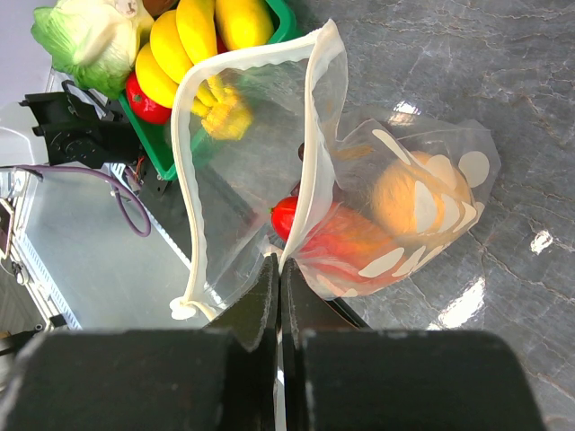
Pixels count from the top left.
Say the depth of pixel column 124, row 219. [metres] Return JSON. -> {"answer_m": 0.598}
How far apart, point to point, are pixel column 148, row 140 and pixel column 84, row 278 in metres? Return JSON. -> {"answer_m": 0.396}
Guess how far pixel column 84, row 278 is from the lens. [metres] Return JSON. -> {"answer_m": 0.691}
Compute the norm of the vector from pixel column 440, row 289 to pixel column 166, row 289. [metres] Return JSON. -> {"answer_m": 0.404}
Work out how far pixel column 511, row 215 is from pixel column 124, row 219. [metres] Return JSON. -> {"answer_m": 0.558}
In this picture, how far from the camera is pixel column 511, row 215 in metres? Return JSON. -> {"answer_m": 0.295}
